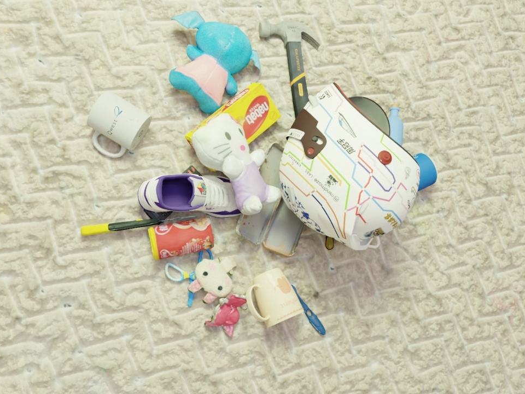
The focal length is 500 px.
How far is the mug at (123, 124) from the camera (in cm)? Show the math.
Opposite edges: (89, 112), (140, 142)
Physical size ≈ 12.1 cm
Size in the image = √((140 - 89)² + (142 - 112)²) = 59 px
Distance from the camera = focal length × physical size / size in the image = 500 × 12.1 / 59 = 102.5 cm
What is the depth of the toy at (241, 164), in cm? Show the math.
Opposite edges: (209, 120), (274, 202)
Physical size ≈ 20.6 cm
Size in the image = √((274 - 209)² + (202 - 120)²) = 105 px
Distance from the camera = focal length × physical size / size in the image = 500 × 20.6 / 105 = 98.1 cm
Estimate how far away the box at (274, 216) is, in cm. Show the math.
Opposite edges: (282, 147), (244, 238)
Physical size ≈ 21.1 cm
Size in the image = √((282 - 244)² + (238 - 147)²) = 99 px
Distance from the camera = focal length × physical size / size in the image = 500 × 21.1 / 99 = 106.6 cm
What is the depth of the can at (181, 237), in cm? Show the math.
Opposite edges: (150, 244), (213, 232)
Physical size ≈ 12.9 cm
Size in the image = √((213 - 150)² + (244 - 232)²) = 64 px
Distance from the camera = focal length × physical size / size in the image = 500 × 12.9 / 64 = 100.8 cm
